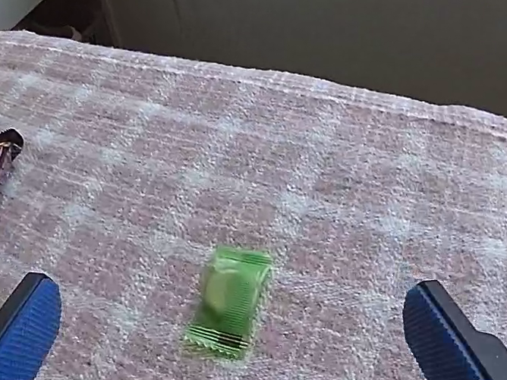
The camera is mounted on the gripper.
(1) open gripper how much for the green packet? No need to be exact. Reply in plain English.
Solution: Maybe 2 centimeters.
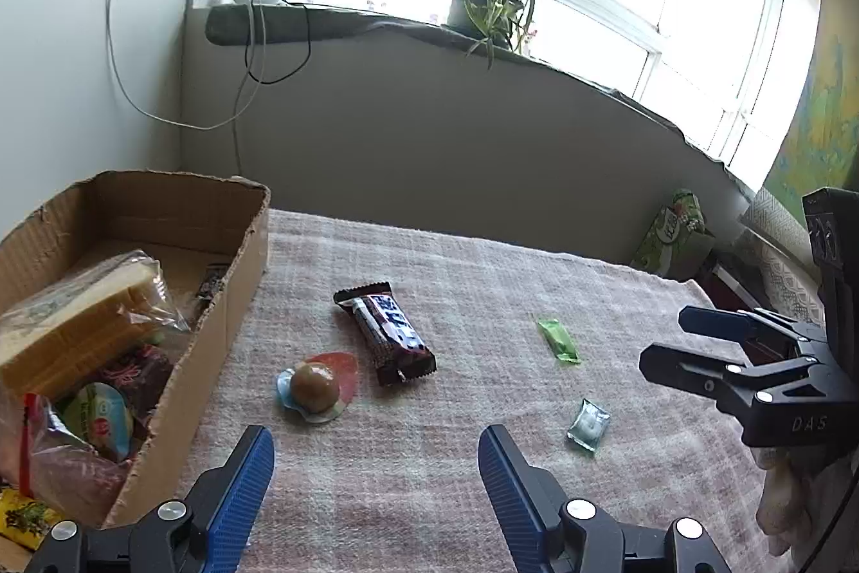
(2) open gripper how much for the round brown sweet? No need to be exact. Reply in plain English.
Solution: Maybe 3 centimeters.
